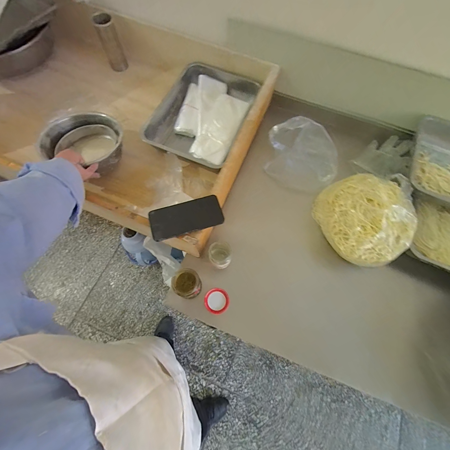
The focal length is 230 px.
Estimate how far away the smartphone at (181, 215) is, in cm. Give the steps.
Opposite edges: (150, 227), (221, 209)
Actual size across the line of sight ≈ 17.1 cm
Apparent size = √((221 − 150)² + (227 − 209)²) = 73 px
Distance = focal length × actual size ÷ apparent size = 230 × 17.1 ÷ 73 = 53.9 cm
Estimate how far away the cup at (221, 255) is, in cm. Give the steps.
Opposite edges: (219, 242), (219, 269)
Actual size across the line of sight ≈ 7.2 cm
Apparent size = 269 − 242 = 27 px
Distance = focal length × actual size ÷ apparent size = 230 × 7.2 ÷ 27 = 61.3 cm
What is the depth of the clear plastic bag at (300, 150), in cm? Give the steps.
Opposite edges: (300, 116), (300, 191)
Actual size across the line of sight ≈ 23.9 cm
Apparent size = 191 − 116 = 75 px
Distance = focal length × actual size ÷ apparent size = 230 × 23.9 ÷ 75 = 73.3 cm
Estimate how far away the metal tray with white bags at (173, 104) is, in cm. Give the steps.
Opposite edges: (222, 69), (178, 156)
Actual size across the line of sight ≈ 32.3 cm
Apparent size = √((222 − 178)² + (156 − 69)²) = 97 px
Distance = focal length × actual size ÷ apparent size = 230 × 32.3 ÷ 97 = 76.6 cm
